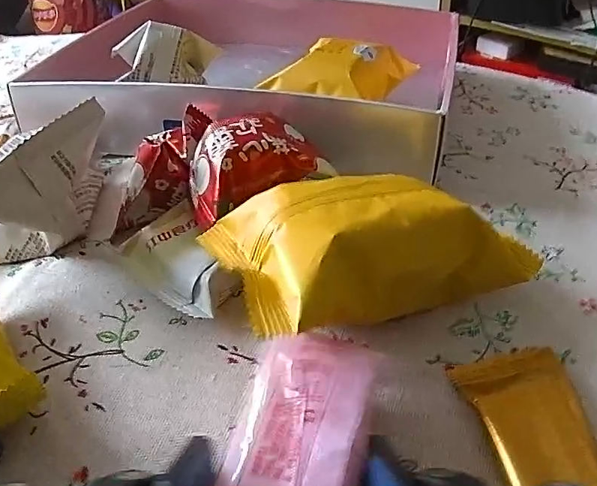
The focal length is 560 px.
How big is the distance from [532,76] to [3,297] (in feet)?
3.373

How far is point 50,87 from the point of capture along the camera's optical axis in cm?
29.1

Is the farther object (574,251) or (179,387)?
(574,251)

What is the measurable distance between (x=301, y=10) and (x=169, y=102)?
0.645ft

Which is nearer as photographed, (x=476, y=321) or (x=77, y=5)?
(x=476, y=321)

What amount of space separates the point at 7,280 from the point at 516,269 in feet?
0.714

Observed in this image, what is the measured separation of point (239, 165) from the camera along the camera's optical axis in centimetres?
21.8

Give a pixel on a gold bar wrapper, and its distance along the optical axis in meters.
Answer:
(530, 421), 0.162 meters

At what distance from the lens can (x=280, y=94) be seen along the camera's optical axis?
0.259 metres

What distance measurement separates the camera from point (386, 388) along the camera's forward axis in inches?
7.18

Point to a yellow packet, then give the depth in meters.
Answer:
(343, 67), 0.289 meters

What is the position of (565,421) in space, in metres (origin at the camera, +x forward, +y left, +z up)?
(0.160, -0.087, -0.055)

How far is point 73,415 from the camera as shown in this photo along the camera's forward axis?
0.172m

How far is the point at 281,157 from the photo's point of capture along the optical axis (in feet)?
0.733

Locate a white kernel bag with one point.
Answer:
(43, 180)

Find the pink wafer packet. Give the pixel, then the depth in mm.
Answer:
(298, 451), 122 mm

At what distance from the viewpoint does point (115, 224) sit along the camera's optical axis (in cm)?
25.0

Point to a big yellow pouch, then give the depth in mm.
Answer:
[365, 252], 173 mm

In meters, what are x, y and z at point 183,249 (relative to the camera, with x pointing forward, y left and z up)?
(0.219, 0.045, -0.002)

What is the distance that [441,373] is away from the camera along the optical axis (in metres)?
0.188

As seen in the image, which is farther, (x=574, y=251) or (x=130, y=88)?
(x=130, y=88)

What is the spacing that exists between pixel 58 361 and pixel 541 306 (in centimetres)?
19.2
